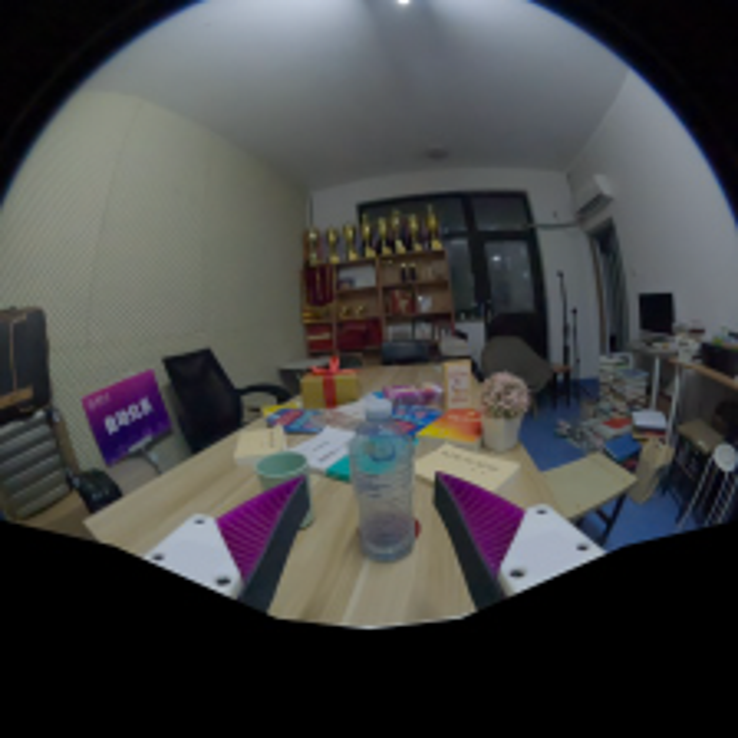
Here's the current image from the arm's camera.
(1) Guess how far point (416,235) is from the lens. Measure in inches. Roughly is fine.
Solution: Estimated at 128 inches.
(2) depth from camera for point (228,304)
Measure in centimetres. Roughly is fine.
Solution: 227 centimetres.
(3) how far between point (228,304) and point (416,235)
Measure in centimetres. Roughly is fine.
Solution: Just about 232 centimetres.
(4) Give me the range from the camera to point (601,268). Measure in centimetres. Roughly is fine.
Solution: Estimated at 268 centimetres.
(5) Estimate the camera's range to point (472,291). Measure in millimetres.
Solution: 3368 millimetres.
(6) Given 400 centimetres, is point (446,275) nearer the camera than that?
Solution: Yes
